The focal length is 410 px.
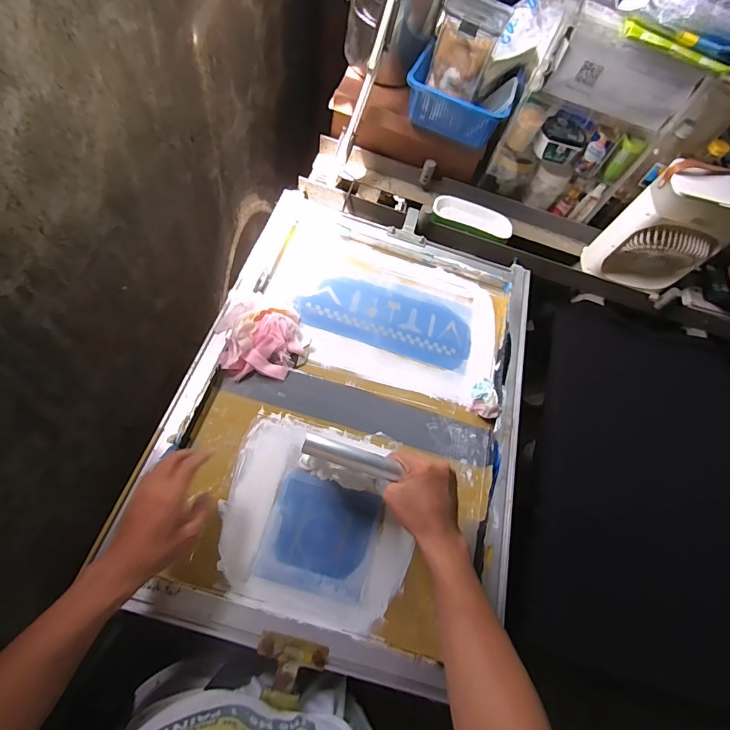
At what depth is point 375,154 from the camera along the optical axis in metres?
0.949

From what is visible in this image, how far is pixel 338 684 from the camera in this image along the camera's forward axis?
1.761 ft

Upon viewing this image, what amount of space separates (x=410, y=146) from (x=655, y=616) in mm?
1734

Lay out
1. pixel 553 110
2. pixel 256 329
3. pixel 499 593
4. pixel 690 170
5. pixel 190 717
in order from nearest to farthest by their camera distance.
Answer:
pixel 190 717 → pixel 499 593 → pixel 256 329 → pixel 690 170 → pixel 553 110

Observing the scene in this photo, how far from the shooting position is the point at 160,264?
1.048m

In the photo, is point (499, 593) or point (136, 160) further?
point (136, 160)

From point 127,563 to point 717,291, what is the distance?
122.5 centimetres

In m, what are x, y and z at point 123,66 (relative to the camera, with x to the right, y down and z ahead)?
(-0.425, -0.525, 0.717)

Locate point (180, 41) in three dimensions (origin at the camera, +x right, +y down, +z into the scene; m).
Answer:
(-0.386, -0.676, 0.851)

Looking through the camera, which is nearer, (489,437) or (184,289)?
(489,437)

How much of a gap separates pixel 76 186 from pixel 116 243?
0.528 ft

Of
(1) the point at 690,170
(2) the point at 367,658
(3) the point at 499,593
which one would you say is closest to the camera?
(2) the point at 367,658

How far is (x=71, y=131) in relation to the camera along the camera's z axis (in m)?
0.644

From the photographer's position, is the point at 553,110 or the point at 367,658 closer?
the point at 367,658

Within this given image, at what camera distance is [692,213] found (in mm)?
756

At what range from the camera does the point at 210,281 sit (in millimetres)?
1274

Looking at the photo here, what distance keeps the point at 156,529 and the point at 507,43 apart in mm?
1056

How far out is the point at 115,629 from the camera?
1.212 m

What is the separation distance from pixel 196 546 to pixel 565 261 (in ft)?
3.297

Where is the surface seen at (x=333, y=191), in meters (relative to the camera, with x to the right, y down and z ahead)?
(-0.068, -0.372, 0.875)

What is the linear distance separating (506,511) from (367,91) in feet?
2.675

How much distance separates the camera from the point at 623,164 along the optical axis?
856 mm

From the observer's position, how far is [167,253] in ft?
3.472
